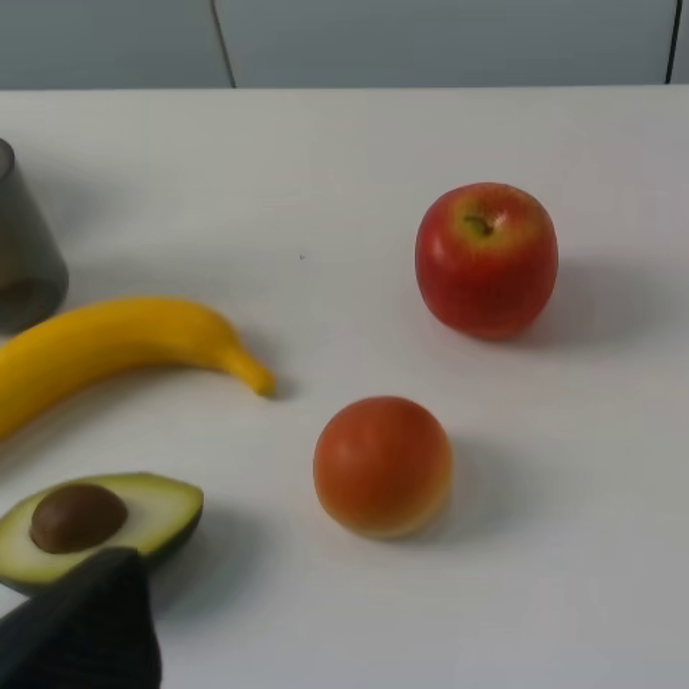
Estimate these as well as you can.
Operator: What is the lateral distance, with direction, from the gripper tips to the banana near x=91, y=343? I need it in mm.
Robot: left: 196
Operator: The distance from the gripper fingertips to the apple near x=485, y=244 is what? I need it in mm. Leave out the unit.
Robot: 338
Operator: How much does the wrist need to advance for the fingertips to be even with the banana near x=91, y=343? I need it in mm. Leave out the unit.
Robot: 328
